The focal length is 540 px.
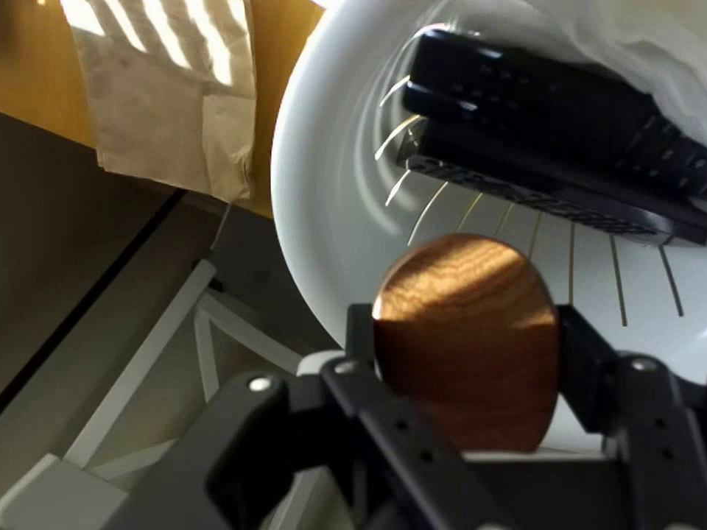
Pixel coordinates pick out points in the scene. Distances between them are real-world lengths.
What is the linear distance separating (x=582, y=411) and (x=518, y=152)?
0.512 ft

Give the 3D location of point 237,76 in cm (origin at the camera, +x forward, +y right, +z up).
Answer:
(34.9, -7.4, 12.1)

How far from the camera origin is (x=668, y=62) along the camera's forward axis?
0.650ft

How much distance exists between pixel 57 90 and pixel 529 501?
0.428 m

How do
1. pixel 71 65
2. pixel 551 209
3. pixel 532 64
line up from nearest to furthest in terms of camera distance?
pixel 532 64 < pixel 551 209 < pixel 71 65

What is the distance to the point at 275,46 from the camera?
1.105 feet

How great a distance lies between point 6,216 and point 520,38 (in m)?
1.170

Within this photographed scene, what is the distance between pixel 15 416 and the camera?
1.020m

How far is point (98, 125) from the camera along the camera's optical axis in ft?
1.309

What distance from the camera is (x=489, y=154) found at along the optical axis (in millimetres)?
260

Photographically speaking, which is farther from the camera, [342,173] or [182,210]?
[182,210]

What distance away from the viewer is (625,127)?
0.257 metres

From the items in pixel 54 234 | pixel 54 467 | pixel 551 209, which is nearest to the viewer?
pixel 551 209

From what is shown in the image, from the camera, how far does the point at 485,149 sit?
260 mm

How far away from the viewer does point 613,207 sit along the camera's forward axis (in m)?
0.268

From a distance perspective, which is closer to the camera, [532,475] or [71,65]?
[532,475]

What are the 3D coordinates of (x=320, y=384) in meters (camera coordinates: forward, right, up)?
(0.123, -0.007, -0.027)

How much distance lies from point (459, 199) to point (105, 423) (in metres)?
0.674

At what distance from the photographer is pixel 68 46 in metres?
0.372

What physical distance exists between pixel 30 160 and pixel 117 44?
0.938 metres

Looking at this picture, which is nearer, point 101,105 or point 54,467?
point 101,105

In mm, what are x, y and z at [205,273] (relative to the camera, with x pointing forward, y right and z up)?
(932, -253, -15)

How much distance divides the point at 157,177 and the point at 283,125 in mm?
262
